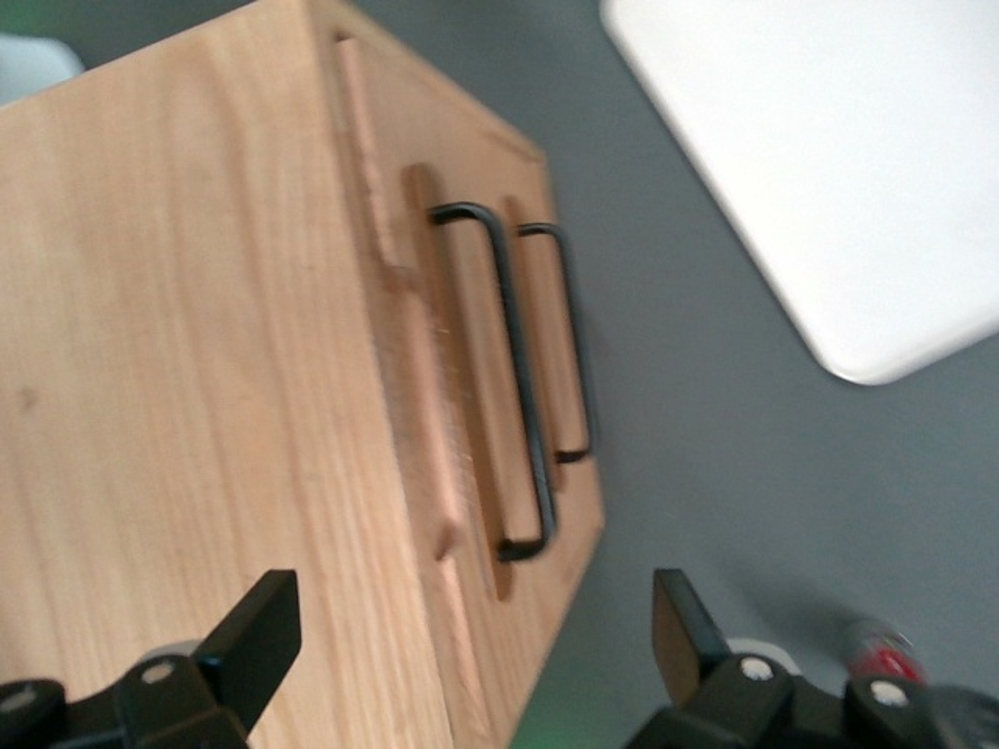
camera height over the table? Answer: The camera is at 53.1 cm.
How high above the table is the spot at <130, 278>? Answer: It's 33.7 cm up.
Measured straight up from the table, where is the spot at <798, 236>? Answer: Its height is 0.0 cm.
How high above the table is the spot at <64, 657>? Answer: It's 34.2 cm up.
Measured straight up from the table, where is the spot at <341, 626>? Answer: Its height is 34.3 cm.
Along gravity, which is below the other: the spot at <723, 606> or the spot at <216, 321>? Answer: It's the spot at <723, 606>.
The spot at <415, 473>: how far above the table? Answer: Its height is 33.3 cm.
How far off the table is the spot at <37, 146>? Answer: It's 33.5 cm up.
